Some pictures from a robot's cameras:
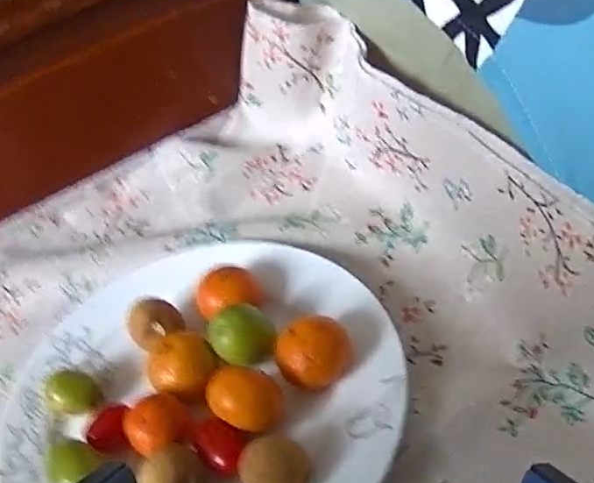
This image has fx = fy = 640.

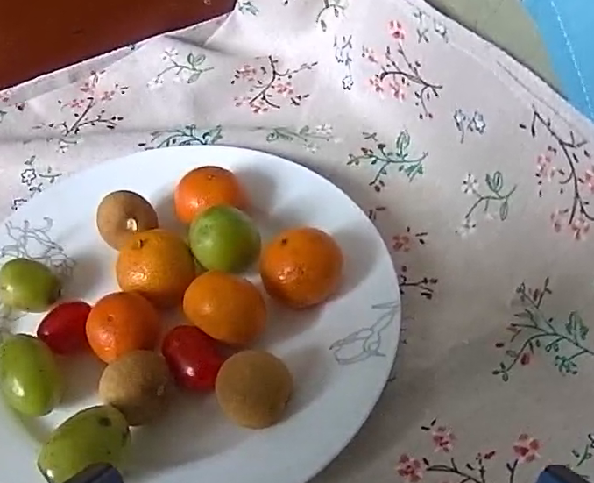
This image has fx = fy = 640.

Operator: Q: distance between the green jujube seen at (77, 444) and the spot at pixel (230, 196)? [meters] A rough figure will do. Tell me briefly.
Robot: It comes to 0.13 m.
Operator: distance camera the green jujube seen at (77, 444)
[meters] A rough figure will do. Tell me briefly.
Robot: The camera is 0.20 m from the green jujube seen at (77, 444).
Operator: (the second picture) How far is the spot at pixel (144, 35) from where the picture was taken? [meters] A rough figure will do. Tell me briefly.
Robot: About 0.41 m from the camera.
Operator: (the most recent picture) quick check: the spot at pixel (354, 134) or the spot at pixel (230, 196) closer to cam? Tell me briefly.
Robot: Going with the spot at pixel (230, 196).
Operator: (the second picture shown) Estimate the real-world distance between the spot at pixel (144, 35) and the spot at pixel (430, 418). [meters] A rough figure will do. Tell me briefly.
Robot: Straight line: 0.31 m.
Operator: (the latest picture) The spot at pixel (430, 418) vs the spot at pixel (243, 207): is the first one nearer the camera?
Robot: yes
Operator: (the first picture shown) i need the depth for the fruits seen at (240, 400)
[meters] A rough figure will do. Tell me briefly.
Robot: Around 0.27 m.
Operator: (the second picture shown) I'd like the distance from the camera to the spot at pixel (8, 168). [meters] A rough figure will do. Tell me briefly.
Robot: That's 0.35 m.
